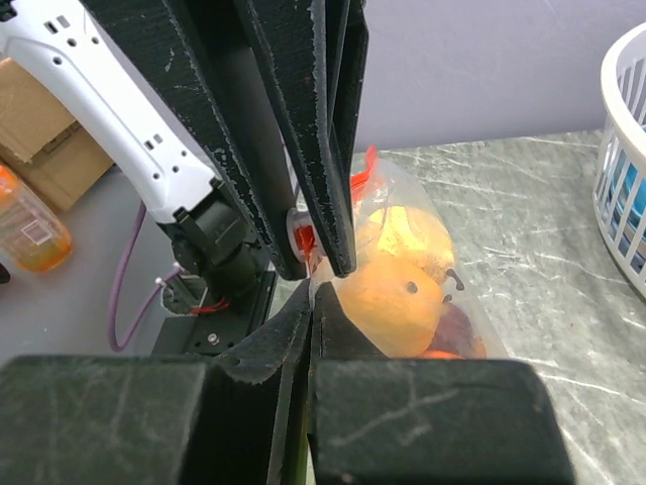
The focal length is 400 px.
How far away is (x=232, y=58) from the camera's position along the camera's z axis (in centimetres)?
9.0

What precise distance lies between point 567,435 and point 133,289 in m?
0.51

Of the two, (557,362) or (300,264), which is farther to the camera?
(557,362)

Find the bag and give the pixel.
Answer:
(396,265)

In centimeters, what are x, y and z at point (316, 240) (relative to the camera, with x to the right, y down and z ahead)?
(-0.4, 0.0, 11.1)

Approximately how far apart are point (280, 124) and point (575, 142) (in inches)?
23.62

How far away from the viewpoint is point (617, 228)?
390mm

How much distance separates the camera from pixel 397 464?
2.9 centimetres

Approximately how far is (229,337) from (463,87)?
47.4 centimetres

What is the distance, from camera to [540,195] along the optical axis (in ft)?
1.65

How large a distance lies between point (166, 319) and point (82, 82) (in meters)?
0.28

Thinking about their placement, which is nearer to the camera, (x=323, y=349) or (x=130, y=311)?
(x=323, y=349)

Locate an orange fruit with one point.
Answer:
(389,293)

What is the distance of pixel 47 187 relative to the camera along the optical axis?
63.8 centimetres

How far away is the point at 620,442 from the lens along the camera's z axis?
31.3 cm

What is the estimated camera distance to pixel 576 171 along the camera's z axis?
1.700ft

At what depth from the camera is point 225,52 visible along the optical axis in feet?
0.28

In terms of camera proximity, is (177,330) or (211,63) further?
(177,330)

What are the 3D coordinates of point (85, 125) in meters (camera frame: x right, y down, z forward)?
(-0.210, -0.098, 0.337)
